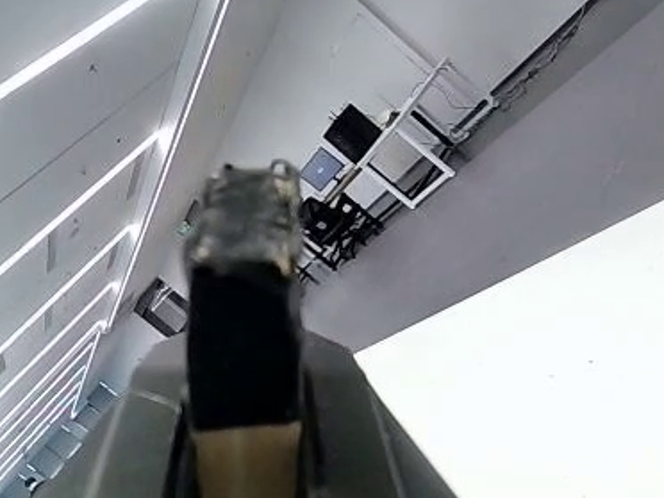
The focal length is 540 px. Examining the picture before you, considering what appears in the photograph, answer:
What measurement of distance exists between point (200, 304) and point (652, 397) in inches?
12.61

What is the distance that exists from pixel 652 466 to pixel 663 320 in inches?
4.22

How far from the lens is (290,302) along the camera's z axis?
62 millimetres

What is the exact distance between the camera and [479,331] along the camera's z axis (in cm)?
54.4

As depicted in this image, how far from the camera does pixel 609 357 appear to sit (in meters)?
0.364

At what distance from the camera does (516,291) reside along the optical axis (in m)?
0.544

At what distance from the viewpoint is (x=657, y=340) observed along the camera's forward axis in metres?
0.343

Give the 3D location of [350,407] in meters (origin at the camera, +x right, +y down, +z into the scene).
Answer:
(0.003, 0.021, 0.072)

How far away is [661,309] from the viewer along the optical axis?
0.362m

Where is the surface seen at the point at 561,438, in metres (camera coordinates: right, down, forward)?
(0.137, 0.115, 0.341)

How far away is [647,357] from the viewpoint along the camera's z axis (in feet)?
1.112

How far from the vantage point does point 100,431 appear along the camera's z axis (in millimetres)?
65

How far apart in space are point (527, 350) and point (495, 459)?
4.17 inches

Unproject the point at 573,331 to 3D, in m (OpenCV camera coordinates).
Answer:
(0.173, 0.061, 0.418)

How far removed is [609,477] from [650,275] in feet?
0.529

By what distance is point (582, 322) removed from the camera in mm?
418

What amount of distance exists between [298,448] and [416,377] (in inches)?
20.92
